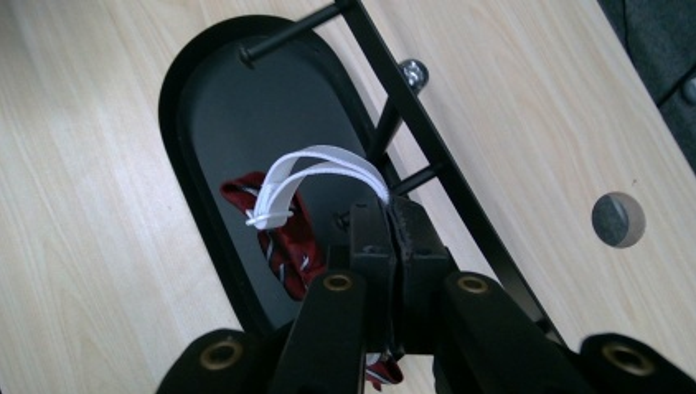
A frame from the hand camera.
**Depth to the spot at <513, 220>, please. Use a full sentence.**
The spot at <513, 220> lies at roughly 30.8 cm from the camera.

**Between the spot at <653, 76> and the spot at <18, 363>, which is nearer the lens? Use a full sentence.**
The nearer to the camera, of the spot at <18, 363> and the spot at <653, 76>, is the spot at <18, 363>.

**The spot at <622, 297> is how far from the camera? Use a full sentence.**
Measured from the camera, the spot at <622, 297> is 30.6 cm away.

**Estimate depth: the spot at <675, 164>. Use a full sentence.**
The z-distance from the camera to the spot at <675, 164> is 32.0 cm.

**If you stretched a string from the spot at <513, 220> straight to the spot at <653, 76>, how long would it be? Use a full sentence.**
The real-world distance between the spot at <513, 220> and the spot at <653, 76> is approximately 116.0 cm.

**What's the distance to the spot at <66, 300> from the camera position? Use a full sentence.**
The spot at <66, 300> lies at roughly 28.5 cm from the camera.

**Are the camera and the spot at <159, 70> separated by more than 20 cm?**
Yes

